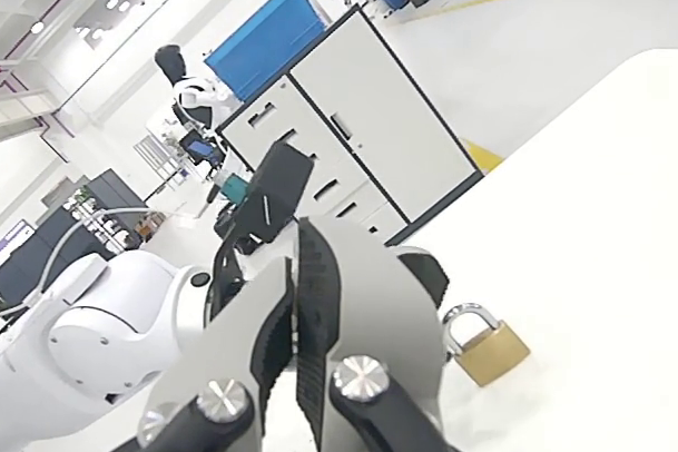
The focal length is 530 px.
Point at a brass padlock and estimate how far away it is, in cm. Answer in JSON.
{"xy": [494, 351], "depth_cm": 37.7}
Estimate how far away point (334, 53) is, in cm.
218.4
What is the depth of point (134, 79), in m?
6.609
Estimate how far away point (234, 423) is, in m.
0.093
